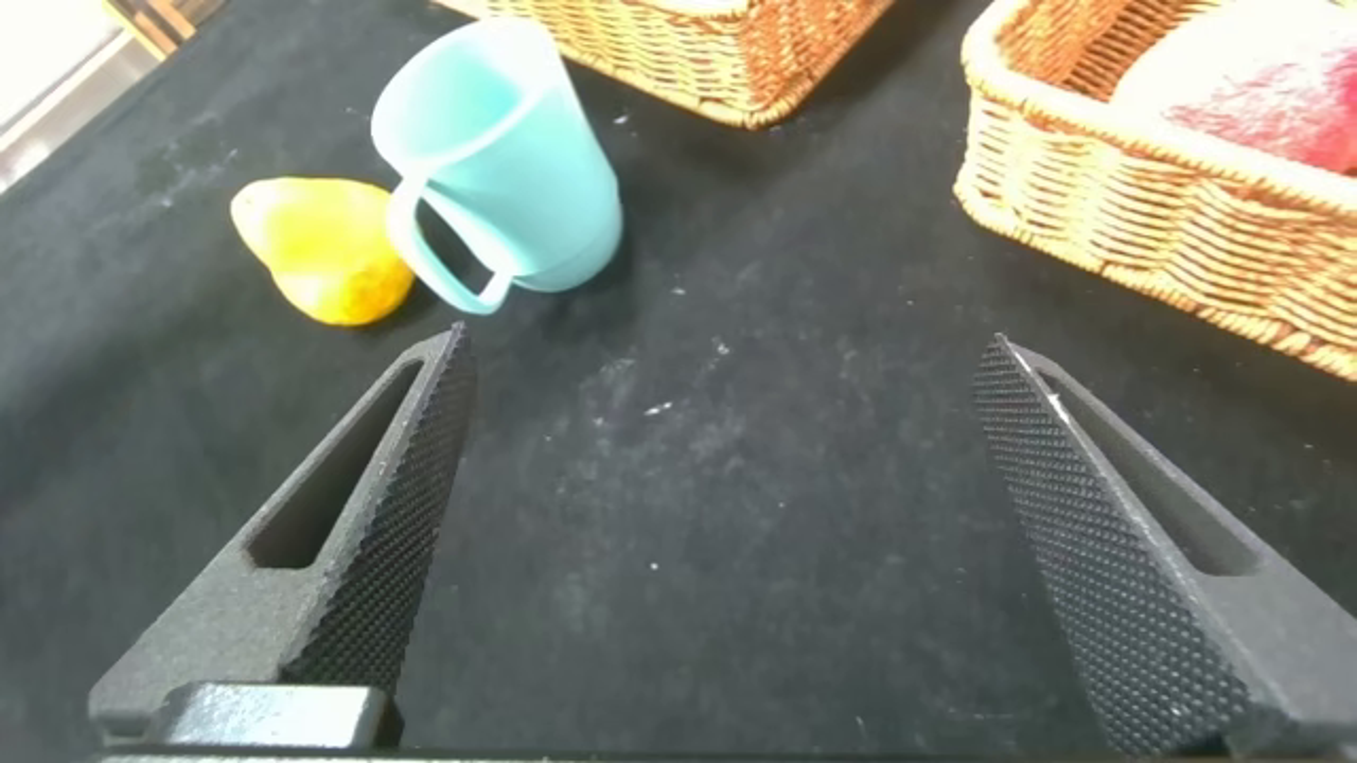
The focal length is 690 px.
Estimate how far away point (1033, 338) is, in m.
0.249
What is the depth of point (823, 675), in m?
0.219
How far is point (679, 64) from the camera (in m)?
0.335
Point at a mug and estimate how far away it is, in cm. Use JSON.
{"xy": [509, 157], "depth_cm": 25.6}
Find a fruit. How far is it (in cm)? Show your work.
Position in the image: (321, 242)
Edge pixels: (301, 178), (347, 326)
Span in pixels = √((347 − 301)² + (326 − 178)²) = 155 px
Physical span ≈ 7.1 cm
Depth = focal length × physical span ÷ span in pixels = 690 × 7.1 ÷ 155 = 31.6 cm
